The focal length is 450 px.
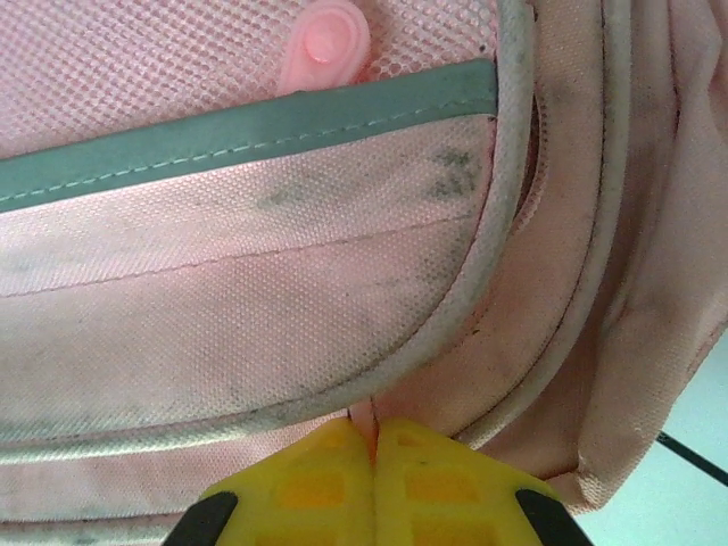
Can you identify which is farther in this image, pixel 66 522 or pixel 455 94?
pixel 66 522

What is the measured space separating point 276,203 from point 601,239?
0.060 metres

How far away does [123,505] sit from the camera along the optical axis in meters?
0.094

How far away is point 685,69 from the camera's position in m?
0.084

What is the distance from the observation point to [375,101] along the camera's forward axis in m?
0.074

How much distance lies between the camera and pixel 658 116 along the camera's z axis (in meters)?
0.087

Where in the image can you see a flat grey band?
(249, 120)

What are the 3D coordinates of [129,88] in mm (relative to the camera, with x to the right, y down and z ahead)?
(-42, -34, 79)

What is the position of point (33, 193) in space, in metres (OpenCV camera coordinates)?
(-0.061, -0.016, 0.083)

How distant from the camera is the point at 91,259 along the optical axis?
8.5 centimetres

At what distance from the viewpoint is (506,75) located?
7.0cm

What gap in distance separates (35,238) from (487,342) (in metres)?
0.089

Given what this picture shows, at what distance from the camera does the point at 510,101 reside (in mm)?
70

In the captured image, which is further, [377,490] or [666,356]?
[666,356]

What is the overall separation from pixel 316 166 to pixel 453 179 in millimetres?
23

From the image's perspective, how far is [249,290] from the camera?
0.079 meters

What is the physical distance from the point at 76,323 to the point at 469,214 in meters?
0.076

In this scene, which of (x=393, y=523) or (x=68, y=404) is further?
(x=68, y=404)
